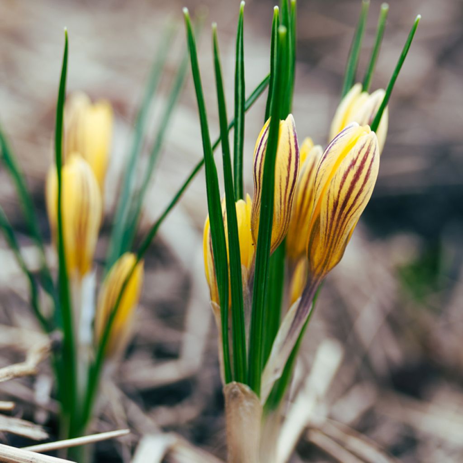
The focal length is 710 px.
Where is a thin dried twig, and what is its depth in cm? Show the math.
Position in the image: (77, 441)
Edge pixels: (23, 449), (129, 432)
Size in the image = √((129 - 23)² + (449 - 432)²) = 107 px
True size ≈ 2.4 cm
Depth = focal length · true size / size in the image = 710 · 2.4 / 107 = 15.9 cm
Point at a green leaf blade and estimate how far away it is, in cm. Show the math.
Position in the image: (63, 259)
Edge pixels: (65, 29), (71, 435)
Size in the image = √((71 - 65)² + (435 - 29)²) = 406 px
True size ≈ 9.8 cm
Depth = focal length · true size / size in the image = 710 · 9.8 / 406 = 17.1 cm
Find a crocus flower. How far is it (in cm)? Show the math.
Position in the image: (327, 230)
Edge pixels: (264, 397), (366, 126)
Size in the image = √((366 - 264)² + (397 - 126)²) = 290 px
True size ≈ 5.8 cm
Depth = focal length · true size / size in the image = 710 · 5.8 / 290 = 14.2 cm
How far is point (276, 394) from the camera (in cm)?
16.5
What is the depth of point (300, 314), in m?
0.152
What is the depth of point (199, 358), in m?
0.239
